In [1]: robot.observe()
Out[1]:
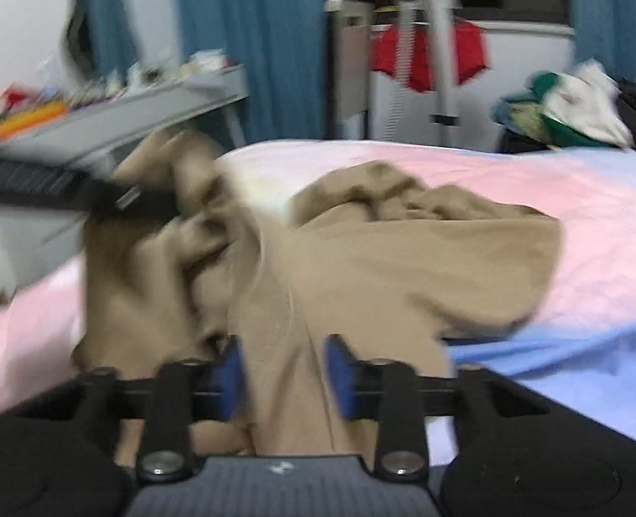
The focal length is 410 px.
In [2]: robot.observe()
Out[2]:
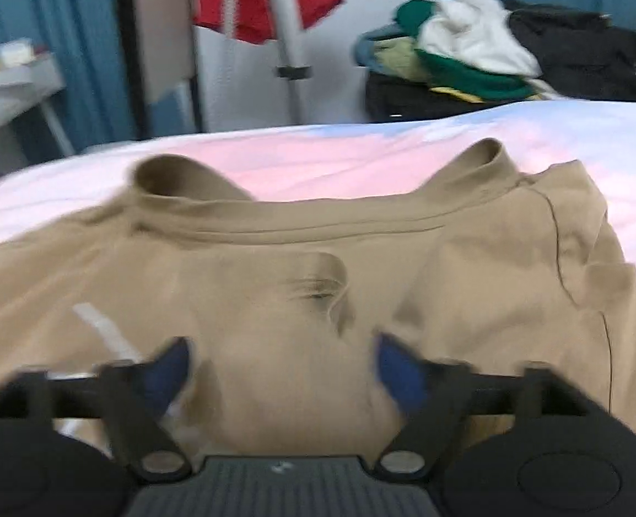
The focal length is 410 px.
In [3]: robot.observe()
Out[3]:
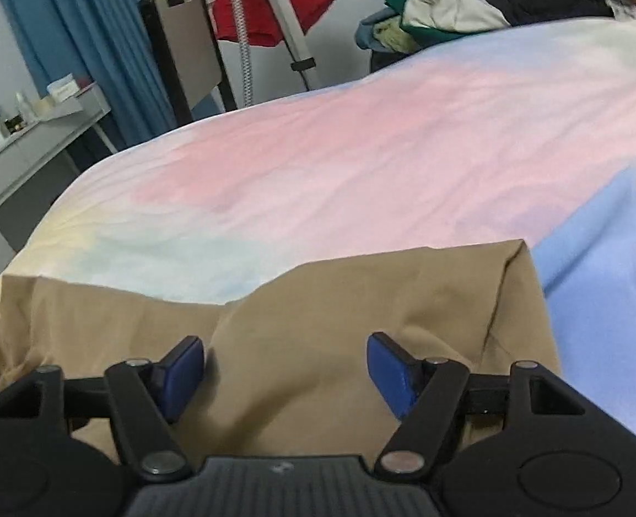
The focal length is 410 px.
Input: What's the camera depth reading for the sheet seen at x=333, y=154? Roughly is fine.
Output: 0.4 meters.
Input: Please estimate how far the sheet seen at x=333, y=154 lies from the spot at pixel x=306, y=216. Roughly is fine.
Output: 0.1 meters.
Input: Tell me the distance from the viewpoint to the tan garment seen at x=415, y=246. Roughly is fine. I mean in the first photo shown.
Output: 0.3 meters.
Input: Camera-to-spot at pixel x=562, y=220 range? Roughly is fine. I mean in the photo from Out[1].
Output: 0.4 meters.
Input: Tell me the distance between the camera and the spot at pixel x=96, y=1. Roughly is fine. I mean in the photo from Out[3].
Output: 1.3 meters.
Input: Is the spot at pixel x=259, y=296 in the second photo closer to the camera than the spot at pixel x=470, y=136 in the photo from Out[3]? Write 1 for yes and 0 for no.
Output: 1
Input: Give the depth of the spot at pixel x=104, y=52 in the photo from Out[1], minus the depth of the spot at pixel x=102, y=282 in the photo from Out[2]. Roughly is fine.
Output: 1.2 meters.
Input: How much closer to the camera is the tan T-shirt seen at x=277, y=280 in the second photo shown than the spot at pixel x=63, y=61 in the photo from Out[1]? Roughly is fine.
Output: 1.1 meters.
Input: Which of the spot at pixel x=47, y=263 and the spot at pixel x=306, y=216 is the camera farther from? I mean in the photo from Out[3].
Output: The spot at pixel x=47, y=263.
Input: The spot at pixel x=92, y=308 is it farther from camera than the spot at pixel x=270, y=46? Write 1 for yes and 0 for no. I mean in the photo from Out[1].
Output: 0
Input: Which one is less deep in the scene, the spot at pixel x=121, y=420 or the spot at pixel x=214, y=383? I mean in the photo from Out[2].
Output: The spot at pixel x=121, y=420.
